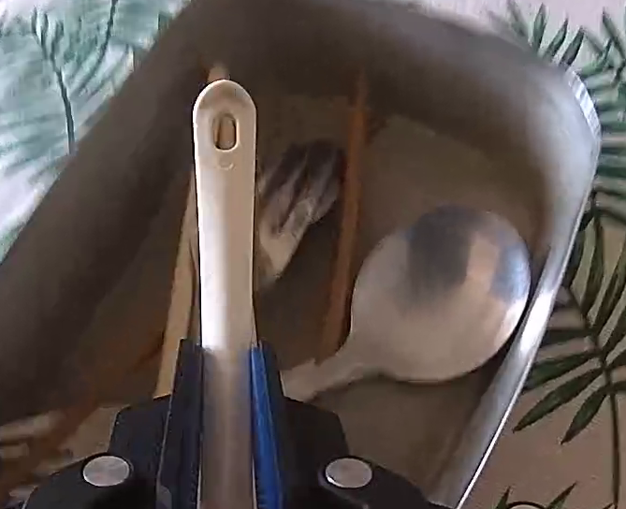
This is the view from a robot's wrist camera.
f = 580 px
is the spot at 379,375 closer than 23 cm to the camera
Answer in JSON. Answer: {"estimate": true}
Has the spot at 216,63 got more than 20 cm of space between it and the camera? Answer in JSON. Answer: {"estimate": false}
What is the depth value of the spot at 264,389 in cm? Answer in JSON. Answer: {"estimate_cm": 10.8}
